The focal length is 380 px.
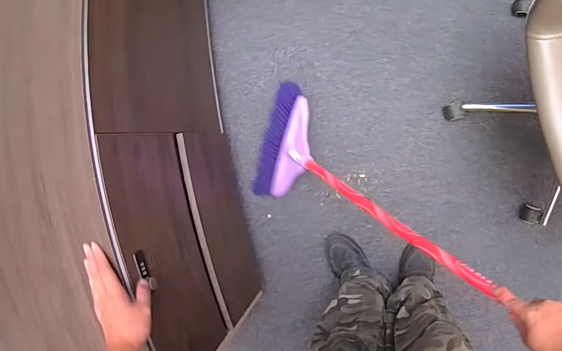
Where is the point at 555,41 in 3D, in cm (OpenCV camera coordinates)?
(44.9, -23.8, 48.5)

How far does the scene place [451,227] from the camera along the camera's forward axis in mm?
991

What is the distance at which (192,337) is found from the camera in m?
0.655

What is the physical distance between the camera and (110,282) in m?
0.489

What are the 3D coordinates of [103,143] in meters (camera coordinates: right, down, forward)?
(-0.285, -0.048, 0.548)

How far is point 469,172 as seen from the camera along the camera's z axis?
968 mm

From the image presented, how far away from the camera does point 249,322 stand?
45.80 inches

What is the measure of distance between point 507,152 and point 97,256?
103.6 cm

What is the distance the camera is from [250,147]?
1.099m

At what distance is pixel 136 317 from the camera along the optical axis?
459 millimetres

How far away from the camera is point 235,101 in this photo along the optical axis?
1.097 m

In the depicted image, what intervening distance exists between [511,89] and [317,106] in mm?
570

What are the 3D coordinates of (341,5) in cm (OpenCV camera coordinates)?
(15.0, -49.0, 100.2)

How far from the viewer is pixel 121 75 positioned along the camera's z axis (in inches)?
24.31
